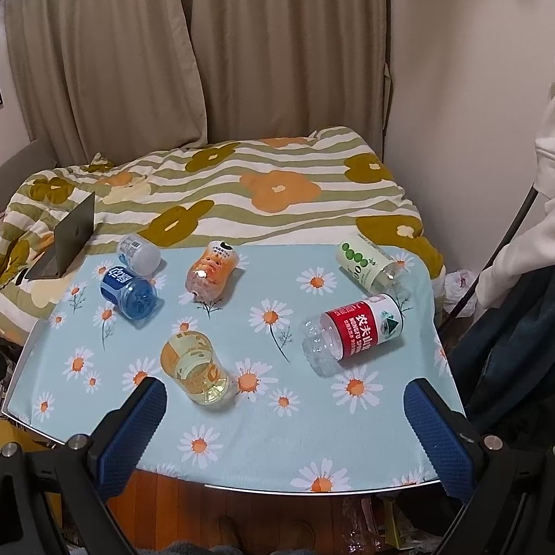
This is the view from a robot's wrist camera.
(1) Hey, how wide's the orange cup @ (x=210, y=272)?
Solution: 5.8 centimeters
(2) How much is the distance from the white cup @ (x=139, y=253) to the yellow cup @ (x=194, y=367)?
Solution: 26.8 centimeters
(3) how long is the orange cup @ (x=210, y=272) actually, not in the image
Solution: 10.2 centimeters
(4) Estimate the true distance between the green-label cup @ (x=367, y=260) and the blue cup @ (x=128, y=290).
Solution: 35.5 centimeters
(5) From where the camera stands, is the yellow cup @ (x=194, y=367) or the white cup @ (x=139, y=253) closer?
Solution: the yellow cup
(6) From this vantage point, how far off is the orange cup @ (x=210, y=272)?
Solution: 39.7 centimeters
